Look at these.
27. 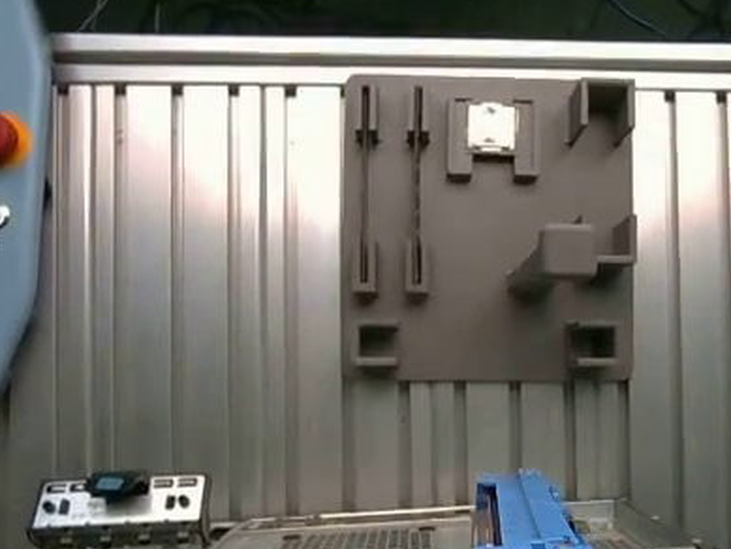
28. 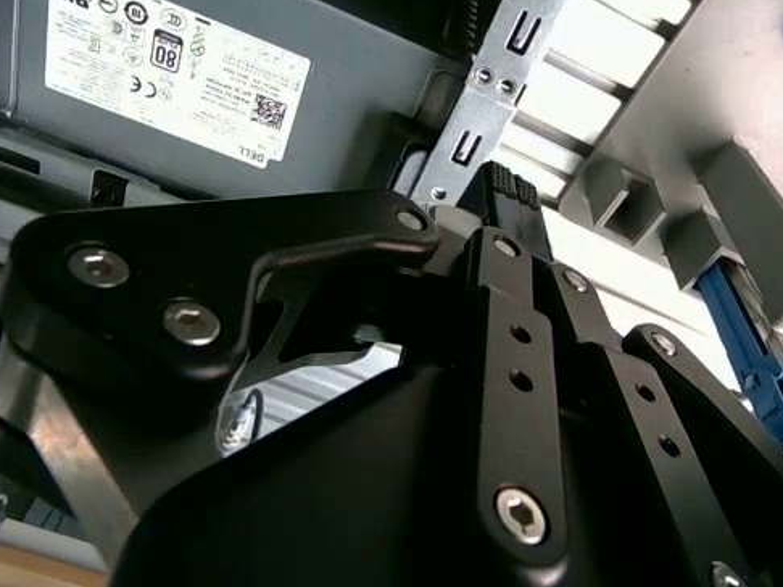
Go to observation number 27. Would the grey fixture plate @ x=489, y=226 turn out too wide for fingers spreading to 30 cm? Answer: no
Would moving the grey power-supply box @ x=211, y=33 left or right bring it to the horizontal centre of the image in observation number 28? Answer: right
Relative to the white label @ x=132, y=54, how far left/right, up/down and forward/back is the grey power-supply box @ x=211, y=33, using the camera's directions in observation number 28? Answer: right: 2.6 cm; up: 0.5 cm; back: 0.4 cm
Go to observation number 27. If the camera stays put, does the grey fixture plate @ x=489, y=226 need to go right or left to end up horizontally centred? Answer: left
